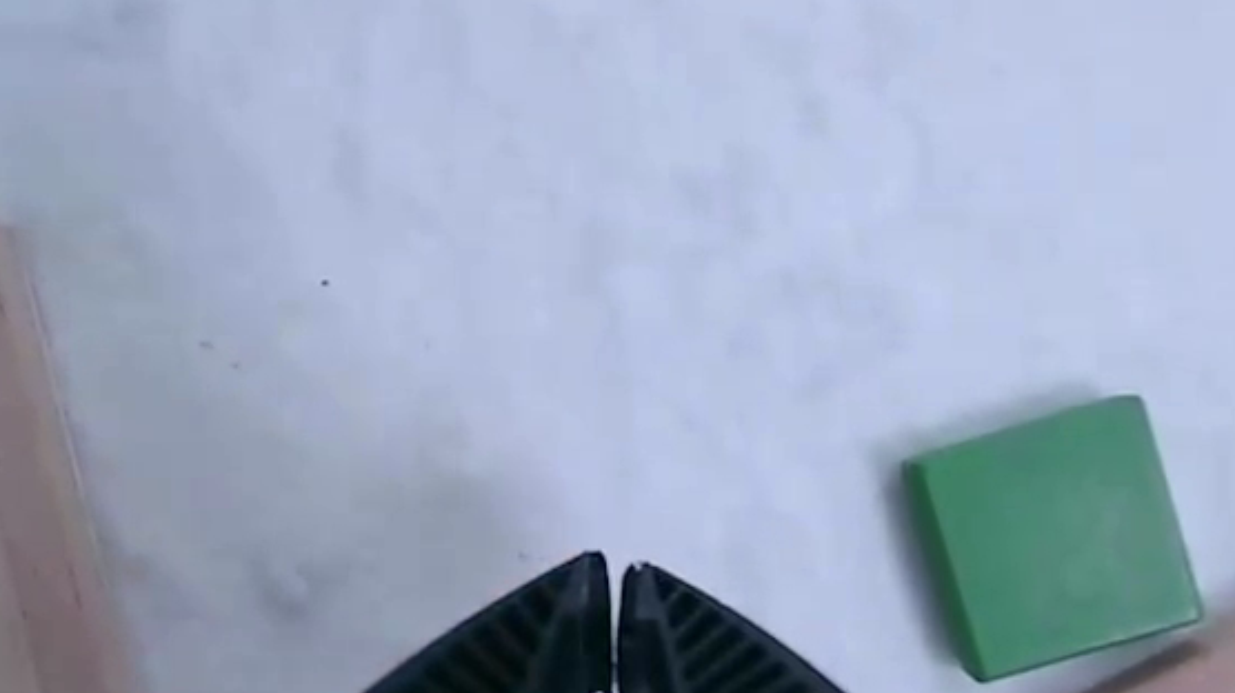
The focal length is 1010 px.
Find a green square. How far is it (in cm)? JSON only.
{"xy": [1049, 531], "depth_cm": 15.9}
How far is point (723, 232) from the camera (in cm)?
16.9
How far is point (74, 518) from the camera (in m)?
0.173
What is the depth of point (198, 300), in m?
0.174
